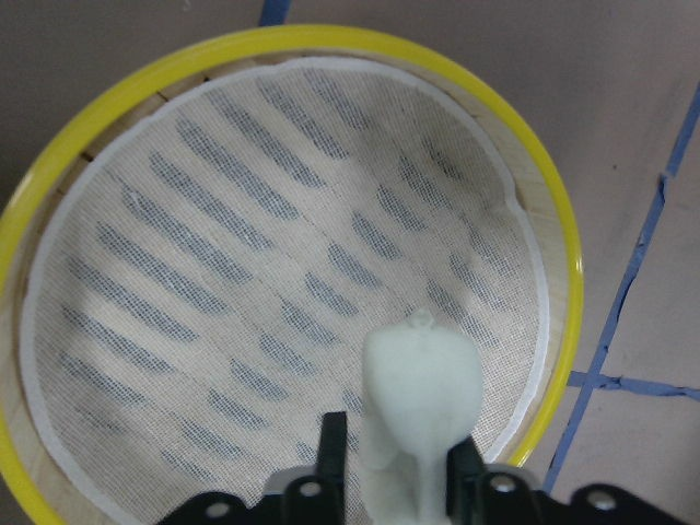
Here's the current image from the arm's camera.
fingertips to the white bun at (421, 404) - 0.02m
